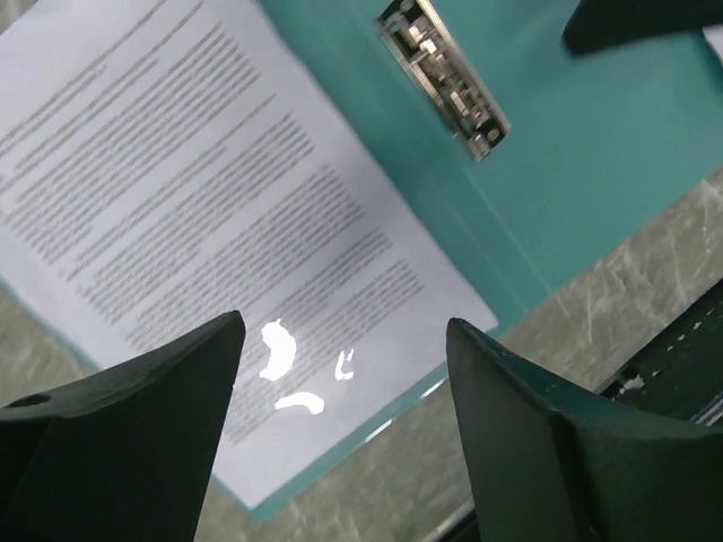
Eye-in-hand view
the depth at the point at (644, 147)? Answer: The camera is 28.0 centimeters from the point at (644, 147).
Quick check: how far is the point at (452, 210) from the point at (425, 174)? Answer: Approximately 2.8 centimeters.
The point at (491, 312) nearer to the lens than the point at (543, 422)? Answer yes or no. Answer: no
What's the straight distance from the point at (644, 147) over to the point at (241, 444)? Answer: Roughly 32.4 centimeters in a straight line.
